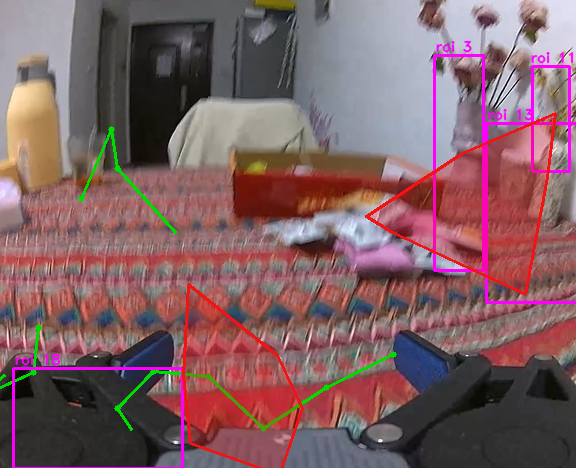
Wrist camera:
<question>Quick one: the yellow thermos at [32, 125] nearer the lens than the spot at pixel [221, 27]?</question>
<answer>yes</answer>
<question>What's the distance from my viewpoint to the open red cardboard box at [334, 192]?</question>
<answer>It's roughly 471 mm from the lens.</answer>
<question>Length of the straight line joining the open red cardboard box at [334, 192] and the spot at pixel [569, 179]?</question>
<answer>They're about 637 mm apart.</answer>
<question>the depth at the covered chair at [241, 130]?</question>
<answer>Approximately 1332 mm.</answer>
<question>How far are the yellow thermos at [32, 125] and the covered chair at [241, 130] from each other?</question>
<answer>Approximately 863 mm.</answer>
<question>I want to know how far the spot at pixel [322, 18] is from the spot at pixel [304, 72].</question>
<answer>It's about 599 mm.</answer>
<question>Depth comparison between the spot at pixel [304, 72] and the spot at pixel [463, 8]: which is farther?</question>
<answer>the spot at pixel [304, 72]</answer>
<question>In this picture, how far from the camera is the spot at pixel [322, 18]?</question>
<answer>It's roughly 2202 mm from the lens.</answer>
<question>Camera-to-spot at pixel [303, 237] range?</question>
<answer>The spot at pixel [303, 237] sits about 375 mm away.</answer>
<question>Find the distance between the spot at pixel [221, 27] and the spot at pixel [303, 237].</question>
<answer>roughly 4859 mm</answer>
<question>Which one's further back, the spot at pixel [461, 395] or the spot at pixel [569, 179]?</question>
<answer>The spot at pixel [569, 179] is more distant.</answer>
